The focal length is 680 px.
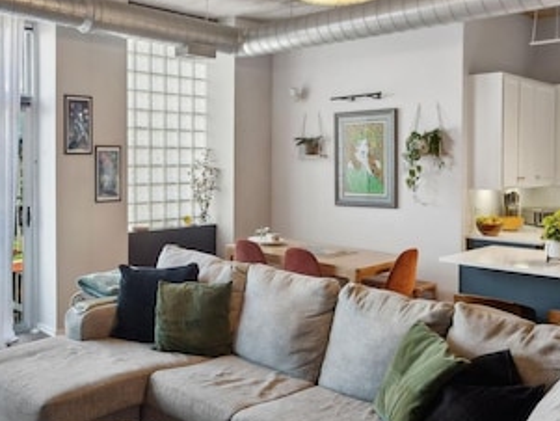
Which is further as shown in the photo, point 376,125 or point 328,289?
point 376,125

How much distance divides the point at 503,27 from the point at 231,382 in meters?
5.19

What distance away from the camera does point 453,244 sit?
6.57 metres

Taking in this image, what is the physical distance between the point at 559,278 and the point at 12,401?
3379mm

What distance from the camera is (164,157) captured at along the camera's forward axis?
7405 mm

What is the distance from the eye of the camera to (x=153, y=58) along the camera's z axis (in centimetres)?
726

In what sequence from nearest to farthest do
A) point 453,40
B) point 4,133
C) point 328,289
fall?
1. point 328,289
2. point 4,133
3. point 453,40

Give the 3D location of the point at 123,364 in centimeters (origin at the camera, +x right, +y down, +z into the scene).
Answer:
(-82, 81, 347)

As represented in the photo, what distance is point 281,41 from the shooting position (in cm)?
660

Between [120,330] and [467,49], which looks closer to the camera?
[120,330]

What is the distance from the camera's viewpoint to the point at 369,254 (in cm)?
650

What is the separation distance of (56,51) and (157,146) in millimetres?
1747

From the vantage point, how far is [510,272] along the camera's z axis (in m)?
4.78

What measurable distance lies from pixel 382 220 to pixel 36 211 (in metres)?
3.39

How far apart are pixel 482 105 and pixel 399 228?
1.37 metres

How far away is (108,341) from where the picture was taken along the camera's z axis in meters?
3.92

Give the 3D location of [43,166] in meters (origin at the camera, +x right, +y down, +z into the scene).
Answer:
(-2.10, -0.39, 5.96)

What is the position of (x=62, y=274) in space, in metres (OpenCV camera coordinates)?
(-1.93, 0.57, 5.87)

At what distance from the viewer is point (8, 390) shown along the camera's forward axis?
3.20 metres

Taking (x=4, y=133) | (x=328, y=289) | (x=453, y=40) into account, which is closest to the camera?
(x=328, y=289)

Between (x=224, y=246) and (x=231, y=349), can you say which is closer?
(x=231, y=349)

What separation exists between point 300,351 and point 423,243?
3.59 m

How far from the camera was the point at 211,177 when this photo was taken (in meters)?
7.67
